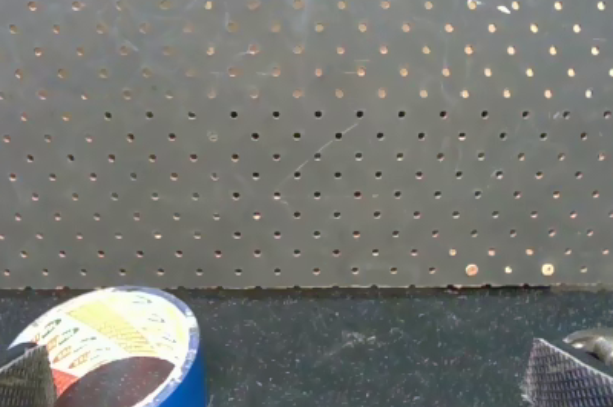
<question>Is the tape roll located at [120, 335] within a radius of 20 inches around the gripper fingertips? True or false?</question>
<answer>True</answer>
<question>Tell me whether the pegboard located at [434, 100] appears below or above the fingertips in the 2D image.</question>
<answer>Above</answer>
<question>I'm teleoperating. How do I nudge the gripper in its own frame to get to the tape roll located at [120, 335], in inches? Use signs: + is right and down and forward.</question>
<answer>[-3.7, 4.6, 4.9]</answer>
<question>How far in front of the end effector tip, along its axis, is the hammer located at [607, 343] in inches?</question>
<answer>5.3</answer>
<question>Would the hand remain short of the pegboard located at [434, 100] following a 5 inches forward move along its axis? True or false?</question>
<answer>True</answer>
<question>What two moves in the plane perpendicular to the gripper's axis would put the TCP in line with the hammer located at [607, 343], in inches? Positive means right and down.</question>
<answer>[6.8, 5.1]</answer>
